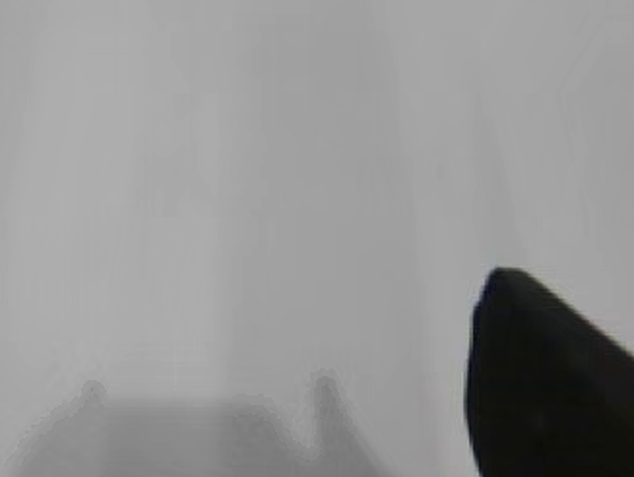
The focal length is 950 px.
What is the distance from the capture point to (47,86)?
14.00 inches

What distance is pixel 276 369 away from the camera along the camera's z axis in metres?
0.307

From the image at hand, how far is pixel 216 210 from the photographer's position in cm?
33.4

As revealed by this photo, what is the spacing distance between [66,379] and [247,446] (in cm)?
6.0

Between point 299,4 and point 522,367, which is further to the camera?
point 299,4

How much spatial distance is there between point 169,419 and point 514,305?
202mm

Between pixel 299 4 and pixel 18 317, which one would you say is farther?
pixel 299 4

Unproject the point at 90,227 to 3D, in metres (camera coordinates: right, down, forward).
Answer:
(-0.079, -0.003, 0.326)

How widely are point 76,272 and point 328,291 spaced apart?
0.279ft

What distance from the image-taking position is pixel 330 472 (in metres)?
0.293

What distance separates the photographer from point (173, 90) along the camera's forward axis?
359 millimetres

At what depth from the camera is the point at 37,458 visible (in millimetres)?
286

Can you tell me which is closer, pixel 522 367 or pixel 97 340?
pixel 522 367

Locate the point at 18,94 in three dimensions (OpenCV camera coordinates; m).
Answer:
(-0.114, -0.055, 0.352)

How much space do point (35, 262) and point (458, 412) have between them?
14.6 centimetres

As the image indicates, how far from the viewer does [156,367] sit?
0.303m

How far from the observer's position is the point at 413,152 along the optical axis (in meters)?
0.354

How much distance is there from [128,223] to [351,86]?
104 millimetres

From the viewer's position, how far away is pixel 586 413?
3.64 inches

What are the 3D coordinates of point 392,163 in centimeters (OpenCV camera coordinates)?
(2.8, -2.7, 35.1)

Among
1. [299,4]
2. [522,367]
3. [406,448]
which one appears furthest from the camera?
[299,4]

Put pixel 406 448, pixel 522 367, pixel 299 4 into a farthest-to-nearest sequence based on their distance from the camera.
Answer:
pixel 299 4 > pixel 406 448 > pixel 522 367

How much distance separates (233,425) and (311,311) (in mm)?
46
